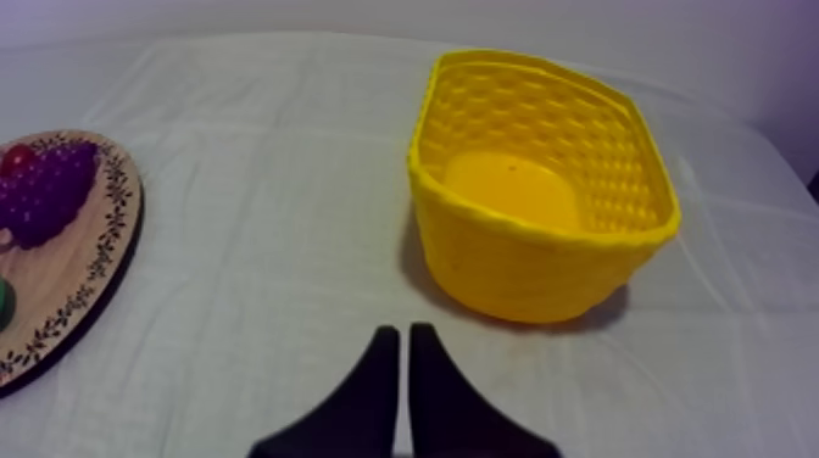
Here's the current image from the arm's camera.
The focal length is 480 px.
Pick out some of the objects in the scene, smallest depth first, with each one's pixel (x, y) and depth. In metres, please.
1. round wooden plate: [60, 286], 0.268 m
2. yellow plastic basket: [497, 264], 0.268 m
3. purple toy grapes: [40, 197], 0.280 m

